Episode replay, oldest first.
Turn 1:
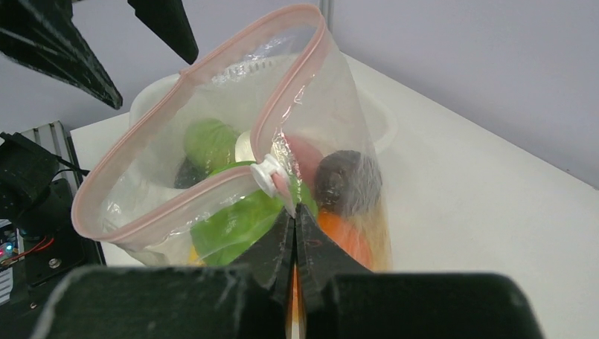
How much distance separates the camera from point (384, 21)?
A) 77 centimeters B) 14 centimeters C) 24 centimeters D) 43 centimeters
A
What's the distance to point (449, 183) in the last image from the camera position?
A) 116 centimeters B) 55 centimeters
B
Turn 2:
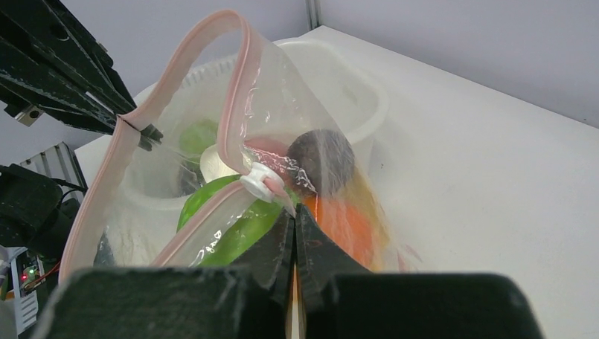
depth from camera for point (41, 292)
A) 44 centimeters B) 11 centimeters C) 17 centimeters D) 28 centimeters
A
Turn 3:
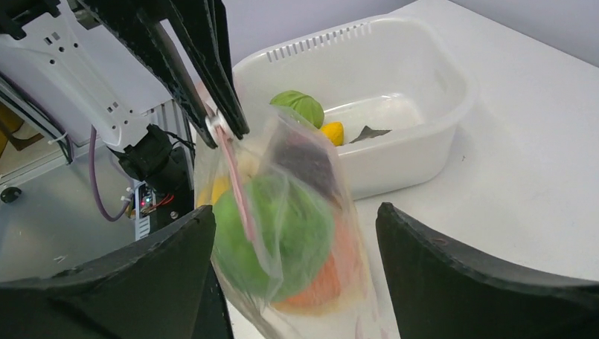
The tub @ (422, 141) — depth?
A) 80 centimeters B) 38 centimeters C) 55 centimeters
B
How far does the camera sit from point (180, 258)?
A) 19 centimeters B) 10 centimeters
B
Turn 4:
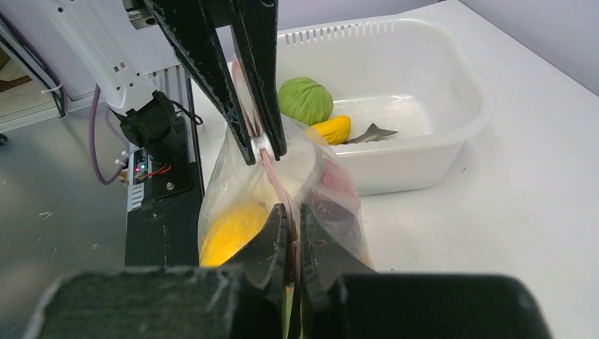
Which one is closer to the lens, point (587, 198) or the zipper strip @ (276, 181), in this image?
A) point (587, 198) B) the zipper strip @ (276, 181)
B
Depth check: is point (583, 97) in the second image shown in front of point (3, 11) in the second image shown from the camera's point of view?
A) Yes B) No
B
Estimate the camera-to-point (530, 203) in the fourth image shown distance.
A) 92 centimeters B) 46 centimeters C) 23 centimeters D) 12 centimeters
B
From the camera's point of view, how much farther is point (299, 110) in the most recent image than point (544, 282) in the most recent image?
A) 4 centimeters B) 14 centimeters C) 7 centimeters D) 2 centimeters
B
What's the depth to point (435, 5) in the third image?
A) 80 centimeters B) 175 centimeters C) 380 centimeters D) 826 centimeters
A
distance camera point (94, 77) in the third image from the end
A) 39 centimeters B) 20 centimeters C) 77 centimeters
B
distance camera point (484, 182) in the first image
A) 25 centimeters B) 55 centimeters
B
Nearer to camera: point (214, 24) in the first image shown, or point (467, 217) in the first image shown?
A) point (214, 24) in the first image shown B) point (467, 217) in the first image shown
B
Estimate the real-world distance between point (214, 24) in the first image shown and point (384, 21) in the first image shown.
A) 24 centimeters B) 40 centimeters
B
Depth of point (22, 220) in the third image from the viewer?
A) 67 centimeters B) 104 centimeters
A
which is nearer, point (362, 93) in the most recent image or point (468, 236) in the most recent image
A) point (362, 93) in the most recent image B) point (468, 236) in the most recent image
B
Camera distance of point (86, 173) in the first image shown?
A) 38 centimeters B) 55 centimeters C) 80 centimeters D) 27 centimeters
B
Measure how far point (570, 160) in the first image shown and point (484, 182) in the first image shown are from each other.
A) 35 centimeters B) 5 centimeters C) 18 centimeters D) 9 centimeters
C
